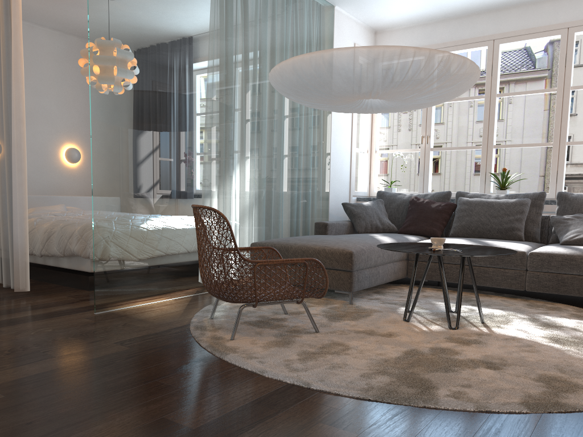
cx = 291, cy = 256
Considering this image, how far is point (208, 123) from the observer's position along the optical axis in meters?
3.92

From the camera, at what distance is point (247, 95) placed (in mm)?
4269

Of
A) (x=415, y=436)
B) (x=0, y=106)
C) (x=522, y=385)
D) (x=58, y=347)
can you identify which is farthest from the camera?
(x=0, y=106)

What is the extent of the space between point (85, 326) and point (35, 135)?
164 inches

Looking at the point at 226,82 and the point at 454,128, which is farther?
the point at 454,128

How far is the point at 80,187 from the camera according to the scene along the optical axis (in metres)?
6.65

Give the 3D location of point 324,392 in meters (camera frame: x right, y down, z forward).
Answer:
(0.13, 0.54, 1.99)

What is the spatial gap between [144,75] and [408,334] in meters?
2.41

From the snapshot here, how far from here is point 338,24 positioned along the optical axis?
536 cm

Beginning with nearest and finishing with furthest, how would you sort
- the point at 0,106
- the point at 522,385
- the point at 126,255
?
the point at 522,385
the point at 126,255
the point at 0,106

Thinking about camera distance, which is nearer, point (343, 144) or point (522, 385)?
point (522, 385)

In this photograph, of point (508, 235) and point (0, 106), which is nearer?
point (0, 106)

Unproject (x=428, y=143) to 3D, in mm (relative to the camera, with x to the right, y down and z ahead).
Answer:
(1572, -1289, 5757)

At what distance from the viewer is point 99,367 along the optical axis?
2.22 metres

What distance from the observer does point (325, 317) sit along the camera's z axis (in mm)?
3233

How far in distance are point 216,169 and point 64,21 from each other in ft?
11.3

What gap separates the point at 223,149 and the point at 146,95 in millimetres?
815

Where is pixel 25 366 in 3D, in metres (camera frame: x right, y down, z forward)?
(-1.18, 0.49, 2.22)

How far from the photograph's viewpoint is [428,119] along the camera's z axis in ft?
18.8

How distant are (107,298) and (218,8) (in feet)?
7.79

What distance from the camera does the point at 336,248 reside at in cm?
371

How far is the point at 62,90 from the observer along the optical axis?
6347 mm

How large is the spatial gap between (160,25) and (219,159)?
1048 millimetres
